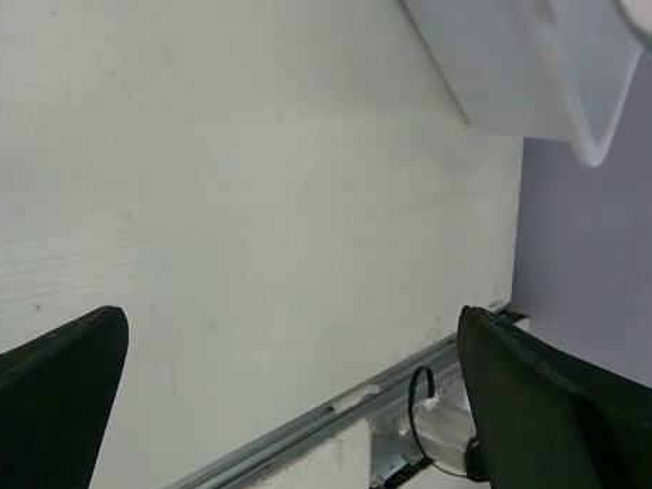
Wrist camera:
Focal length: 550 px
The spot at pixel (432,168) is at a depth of 60.4 cm.
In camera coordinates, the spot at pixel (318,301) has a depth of 50.0 cm.
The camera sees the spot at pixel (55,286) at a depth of 32.0 cm.
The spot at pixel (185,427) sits 40.7 cm from the camera.
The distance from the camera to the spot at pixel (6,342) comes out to 30.3 cm.
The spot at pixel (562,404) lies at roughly 8.9 cm from the camera.
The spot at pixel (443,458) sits 60.9 cm from the camera.
